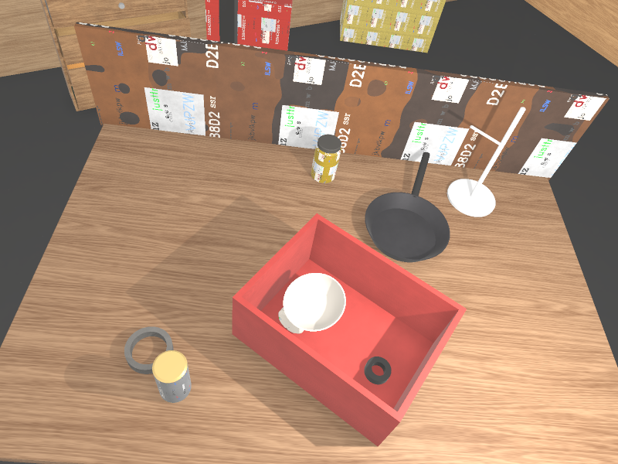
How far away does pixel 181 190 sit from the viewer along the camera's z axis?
1363mm

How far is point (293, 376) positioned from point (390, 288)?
30.2 centimetres

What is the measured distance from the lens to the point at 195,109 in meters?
1.43

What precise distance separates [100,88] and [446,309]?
1.12 metres

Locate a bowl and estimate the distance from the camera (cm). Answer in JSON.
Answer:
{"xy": [314, 301], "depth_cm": 110.0}

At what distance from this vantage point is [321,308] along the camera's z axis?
109.0 centimetres

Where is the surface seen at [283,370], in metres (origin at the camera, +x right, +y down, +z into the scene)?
(-0.055, 0.305, 1.063)

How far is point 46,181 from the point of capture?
2289 mm

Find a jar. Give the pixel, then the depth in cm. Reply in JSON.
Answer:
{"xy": [326, 158], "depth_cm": 136.6}

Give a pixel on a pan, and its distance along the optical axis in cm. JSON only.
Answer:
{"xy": [408, 223], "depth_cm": 138.9}

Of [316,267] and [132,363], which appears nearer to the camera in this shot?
[132,363]

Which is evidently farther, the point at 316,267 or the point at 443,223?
the point at 443,223

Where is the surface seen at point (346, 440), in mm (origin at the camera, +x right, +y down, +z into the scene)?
(78, 434, 1006)

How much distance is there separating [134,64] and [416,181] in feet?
2.82

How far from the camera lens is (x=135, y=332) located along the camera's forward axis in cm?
106.6

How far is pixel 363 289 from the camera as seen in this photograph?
1207mm

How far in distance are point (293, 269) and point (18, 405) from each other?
2.120 feet

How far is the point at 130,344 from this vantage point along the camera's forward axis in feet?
3.44

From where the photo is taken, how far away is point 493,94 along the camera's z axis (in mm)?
1353
